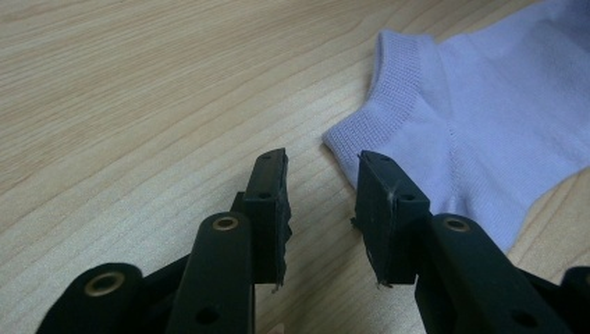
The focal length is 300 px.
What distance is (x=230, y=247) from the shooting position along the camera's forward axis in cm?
6.0

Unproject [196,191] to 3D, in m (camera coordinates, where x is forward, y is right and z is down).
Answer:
(0.112, -0.036, 0.009)

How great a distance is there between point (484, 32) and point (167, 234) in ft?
0.58

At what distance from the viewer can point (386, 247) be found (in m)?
0.07

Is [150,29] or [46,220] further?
[150,29]

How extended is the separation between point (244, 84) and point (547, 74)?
5.66 inches

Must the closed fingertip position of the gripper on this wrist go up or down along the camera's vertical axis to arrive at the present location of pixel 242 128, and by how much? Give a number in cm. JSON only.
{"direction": "up", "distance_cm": 2.3}

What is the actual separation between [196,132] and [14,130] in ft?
0.24

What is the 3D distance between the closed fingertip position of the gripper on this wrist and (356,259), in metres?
0.03

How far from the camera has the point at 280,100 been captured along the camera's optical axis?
13.3 cm

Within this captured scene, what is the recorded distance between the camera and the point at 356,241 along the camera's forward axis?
106 millimetres

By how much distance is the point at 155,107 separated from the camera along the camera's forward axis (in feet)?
0.42

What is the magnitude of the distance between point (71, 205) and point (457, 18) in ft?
0.66

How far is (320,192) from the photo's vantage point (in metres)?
0.11

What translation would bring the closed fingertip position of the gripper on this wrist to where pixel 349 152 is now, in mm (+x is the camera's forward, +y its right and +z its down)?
(4, 12, -13)

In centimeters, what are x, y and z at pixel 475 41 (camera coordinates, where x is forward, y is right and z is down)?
(15.2, 9.1, -6.4)

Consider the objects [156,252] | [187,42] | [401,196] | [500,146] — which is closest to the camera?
[401,196]

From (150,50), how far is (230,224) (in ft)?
0.38

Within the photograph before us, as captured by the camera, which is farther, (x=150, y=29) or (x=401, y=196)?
(x=150, y=29)

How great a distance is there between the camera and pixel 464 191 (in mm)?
113

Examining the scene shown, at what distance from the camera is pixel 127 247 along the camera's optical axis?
102 millimetres

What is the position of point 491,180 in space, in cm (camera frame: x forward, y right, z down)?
(11.6, 7.6, 0.5)

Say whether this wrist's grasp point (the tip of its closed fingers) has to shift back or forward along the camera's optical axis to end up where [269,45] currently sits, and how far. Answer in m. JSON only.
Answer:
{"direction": "forward", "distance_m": 0.034}

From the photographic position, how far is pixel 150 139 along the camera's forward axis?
0.396 feet

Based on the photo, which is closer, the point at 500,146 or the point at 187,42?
the point at 500,146

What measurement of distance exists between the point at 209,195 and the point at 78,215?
0.05 metres

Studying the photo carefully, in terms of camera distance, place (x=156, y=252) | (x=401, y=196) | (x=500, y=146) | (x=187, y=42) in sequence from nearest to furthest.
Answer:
1. (x=401, y=196)
2. (x=156, y=252)
3. (x=500, y=146)
4. (x=187, y=42)
